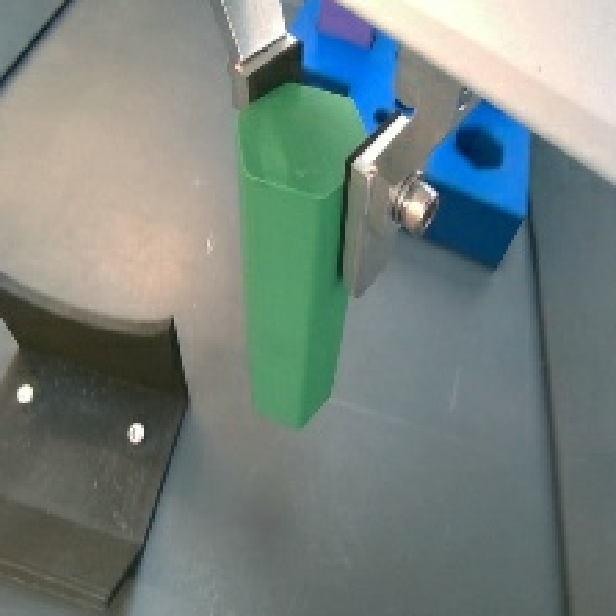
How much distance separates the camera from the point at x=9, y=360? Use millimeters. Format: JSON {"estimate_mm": 287}
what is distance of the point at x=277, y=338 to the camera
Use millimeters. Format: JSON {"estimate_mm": 151}
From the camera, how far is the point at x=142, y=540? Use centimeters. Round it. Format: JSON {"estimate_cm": 24}
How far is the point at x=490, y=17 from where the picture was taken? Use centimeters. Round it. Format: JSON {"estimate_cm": 7}
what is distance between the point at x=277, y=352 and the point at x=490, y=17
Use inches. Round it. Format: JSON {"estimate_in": 4}
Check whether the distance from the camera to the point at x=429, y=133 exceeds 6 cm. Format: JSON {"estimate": true}
